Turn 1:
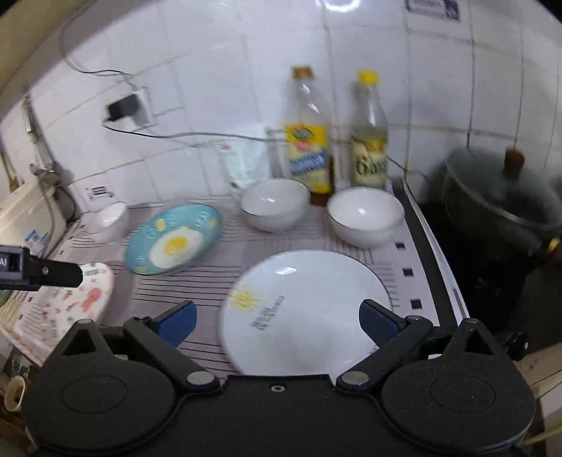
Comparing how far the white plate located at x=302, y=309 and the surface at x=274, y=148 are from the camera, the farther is the surface at x=274, y=148.
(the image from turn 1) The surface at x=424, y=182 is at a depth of 50.3 cm.
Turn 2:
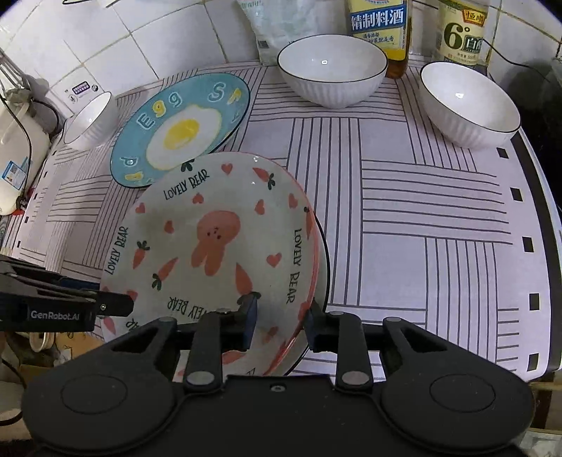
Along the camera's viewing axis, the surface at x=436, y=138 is 22.4 cm out.
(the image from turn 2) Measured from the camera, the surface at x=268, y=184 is 16.9 cm away.
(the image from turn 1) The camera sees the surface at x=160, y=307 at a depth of 35.6 cm.
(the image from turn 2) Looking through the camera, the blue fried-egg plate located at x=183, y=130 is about 29.9 cm away.
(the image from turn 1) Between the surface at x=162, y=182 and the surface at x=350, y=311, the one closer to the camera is the surface at x=350, y=311.
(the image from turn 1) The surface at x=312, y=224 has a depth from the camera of 45.1 cm.
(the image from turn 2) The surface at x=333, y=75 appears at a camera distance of 26.5 cm.
